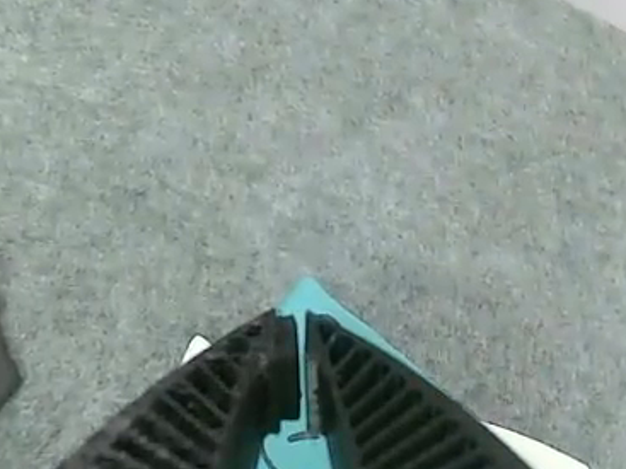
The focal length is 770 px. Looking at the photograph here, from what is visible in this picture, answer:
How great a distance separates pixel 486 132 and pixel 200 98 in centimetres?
12.3

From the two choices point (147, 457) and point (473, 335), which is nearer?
point (147, 457)

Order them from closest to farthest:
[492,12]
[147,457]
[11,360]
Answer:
[147,457]
[11,360]
[492,12]

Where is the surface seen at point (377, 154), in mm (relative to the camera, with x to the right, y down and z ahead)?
(26, -32, 306)

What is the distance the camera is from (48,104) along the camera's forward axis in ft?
0.884

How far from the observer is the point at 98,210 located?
0.263 m

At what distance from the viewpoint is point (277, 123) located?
295 millimetres

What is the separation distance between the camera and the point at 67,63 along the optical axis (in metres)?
0.277

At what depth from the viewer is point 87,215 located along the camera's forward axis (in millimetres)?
261

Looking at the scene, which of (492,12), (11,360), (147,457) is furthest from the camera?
(492,12)

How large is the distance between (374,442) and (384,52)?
0.810 ft

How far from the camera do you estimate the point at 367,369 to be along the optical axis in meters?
0.117

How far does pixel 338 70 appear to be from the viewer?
0.313m

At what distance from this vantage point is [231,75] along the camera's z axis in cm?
29.7

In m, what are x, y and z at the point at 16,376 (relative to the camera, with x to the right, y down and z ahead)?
(-0.088, 0.042, 0.237)

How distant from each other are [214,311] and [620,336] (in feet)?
0.560

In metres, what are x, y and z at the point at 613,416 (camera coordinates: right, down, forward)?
(0.120, 0.073, 0.300)

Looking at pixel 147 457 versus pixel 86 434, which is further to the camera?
pixel 86 434

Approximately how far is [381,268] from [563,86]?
0.448 ft

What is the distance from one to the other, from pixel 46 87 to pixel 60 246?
5.7 cm

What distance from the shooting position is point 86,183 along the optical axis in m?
0.264

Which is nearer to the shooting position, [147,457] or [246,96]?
[147,457]

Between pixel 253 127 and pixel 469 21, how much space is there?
12.1 centimetres
